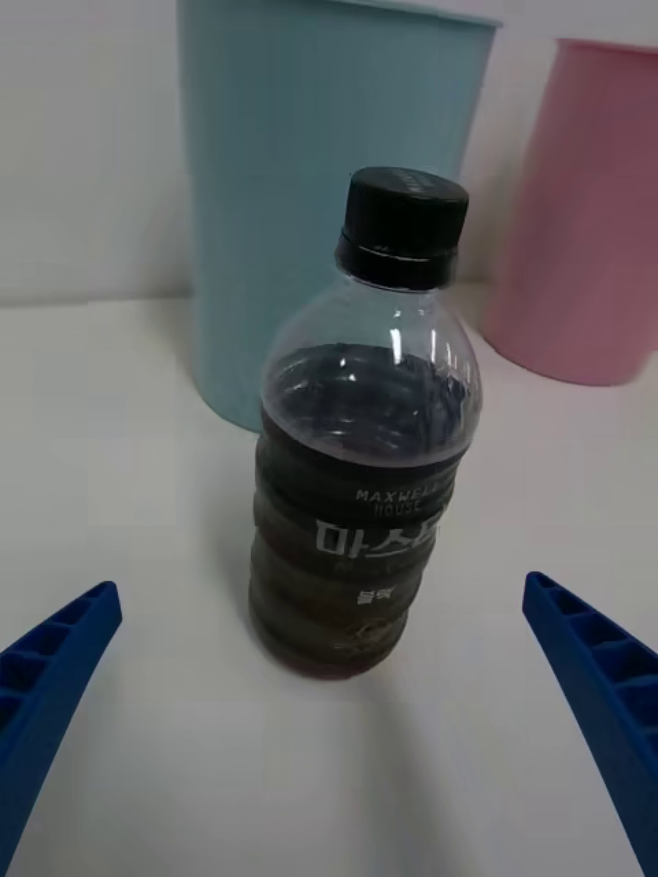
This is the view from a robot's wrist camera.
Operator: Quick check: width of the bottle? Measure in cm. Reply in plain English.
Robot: The span of the bottle from edge to edge is 6.2 cm.
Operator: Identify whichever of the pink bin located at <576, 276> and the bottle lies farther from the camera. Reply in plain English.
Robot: Given the pink bin located at <576, 276> and the bottle, the farther one from the lens is the pink bin.
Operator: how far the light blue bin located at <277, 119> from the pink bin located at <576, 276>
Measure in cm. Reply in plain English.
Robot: Straight-line distance, the light blue bin located at <277, 119> to the pink bin located at <576, 276>: 26.5 cm.
